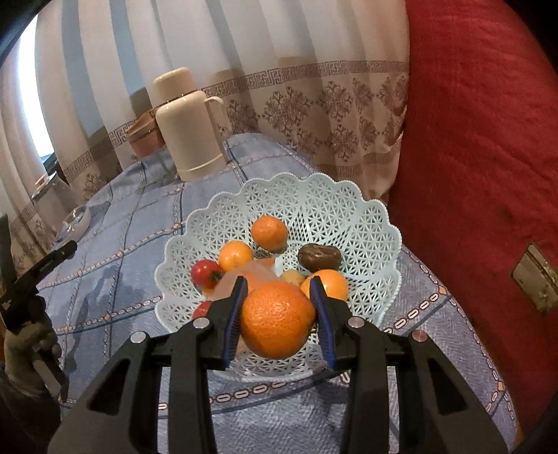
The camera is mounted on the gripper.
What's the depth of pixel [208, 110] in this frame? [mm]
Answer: 378 mm
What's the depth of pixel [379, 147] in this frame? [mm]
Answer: 790 mm
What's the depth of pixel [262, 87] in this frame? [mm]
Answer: 535 mm
